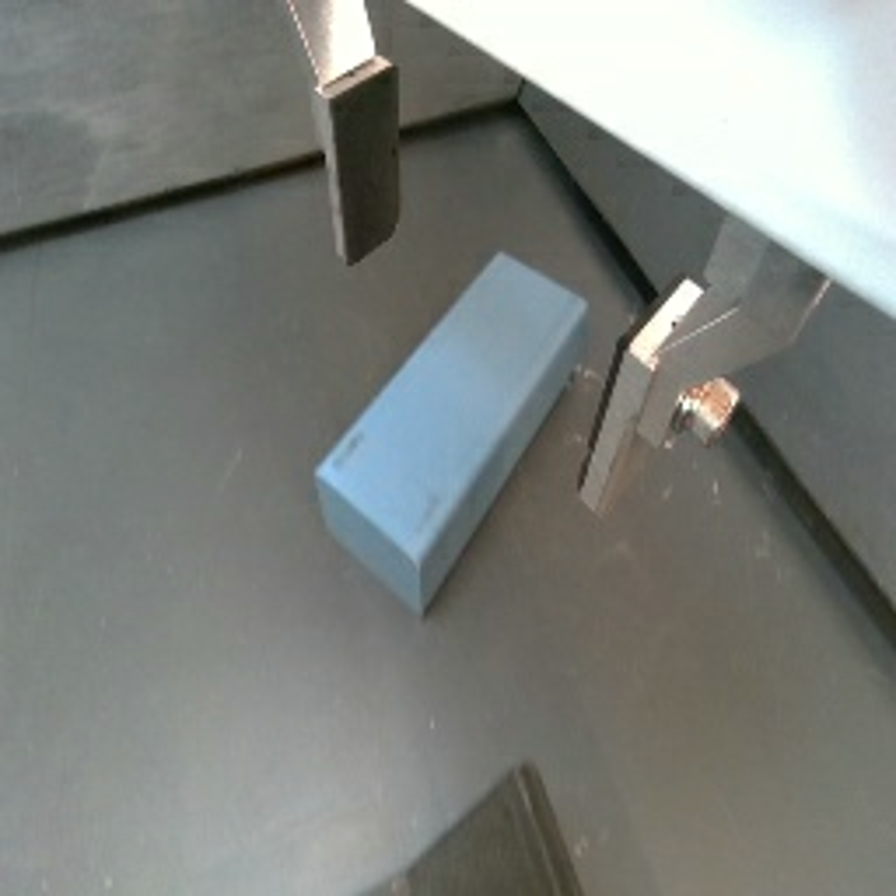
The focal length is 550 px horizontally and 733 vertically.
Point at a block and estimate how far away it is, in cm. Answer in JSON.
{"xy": [418, 470], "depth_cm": 16.2}
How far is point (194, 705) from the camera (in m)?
0.155
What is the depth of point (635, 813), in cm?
14.1
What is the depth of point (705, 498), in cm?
18.8
